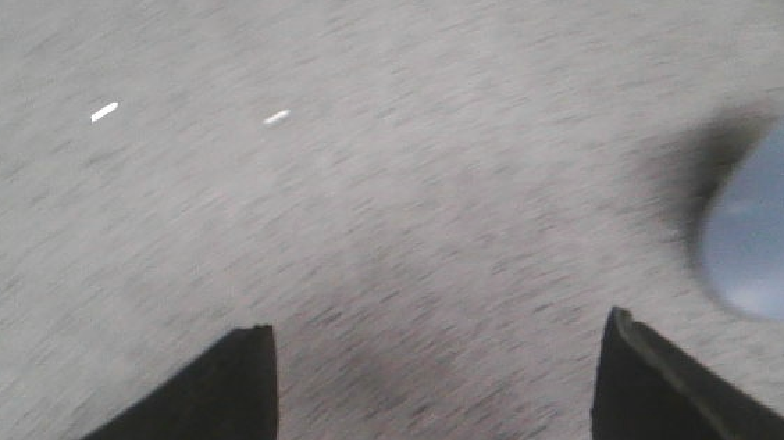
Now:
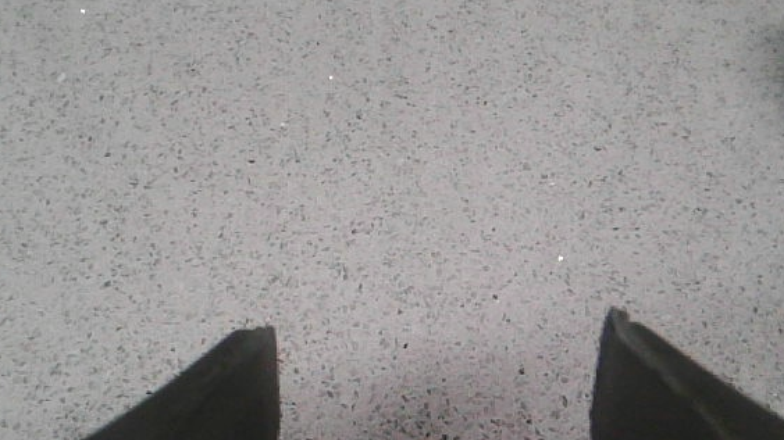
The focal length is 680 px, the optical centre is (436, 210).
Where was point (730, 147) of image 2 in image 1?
hidden
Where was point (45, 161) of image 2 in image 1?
out of view
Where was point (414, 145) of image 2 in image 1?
hidden
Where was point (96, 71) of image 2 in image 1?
out of view
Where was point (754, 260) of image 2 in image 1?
out of view
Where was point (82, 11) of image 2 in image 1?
out of view
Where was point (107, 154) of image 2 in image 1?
out of view
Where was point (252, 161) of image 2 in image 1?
out of view
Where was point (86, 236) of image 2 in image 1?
out of view
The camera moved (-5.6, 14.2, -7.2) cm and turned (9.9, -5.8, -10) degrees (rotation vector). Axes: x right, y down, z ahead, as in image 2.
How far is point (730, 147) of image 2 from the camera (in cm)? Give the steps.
In image 1: hidden, so can't triangulate
Depth: about 33.3 cm
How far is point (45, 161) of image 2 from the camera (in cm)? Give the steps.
In image 1: out of view, so can't triangulate
Depth: about 31.0 cm
